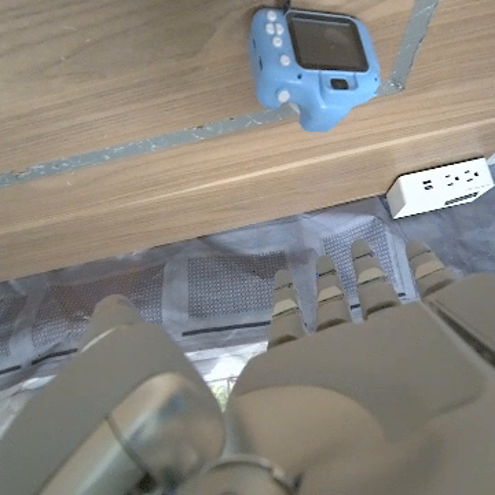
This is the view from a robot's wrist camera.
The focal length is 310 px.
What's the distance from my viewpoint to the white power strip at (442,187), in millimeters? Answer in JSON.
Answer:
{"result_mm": 469}
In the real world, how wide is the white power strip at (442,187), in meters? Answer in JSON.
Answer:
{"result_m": 0.064}
